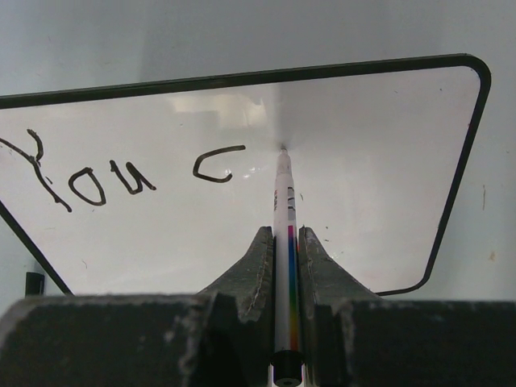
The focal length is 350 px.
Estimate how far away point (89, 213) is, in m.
0.222
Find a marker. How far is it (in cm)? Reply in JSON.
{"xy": [288, 359], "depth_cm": 8.5}
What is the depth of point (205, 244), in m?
0.249
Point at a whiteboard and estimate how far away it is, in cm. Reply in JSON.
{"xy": [373, 121], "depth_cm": 19.3}
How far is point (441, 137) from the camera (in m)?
0.203
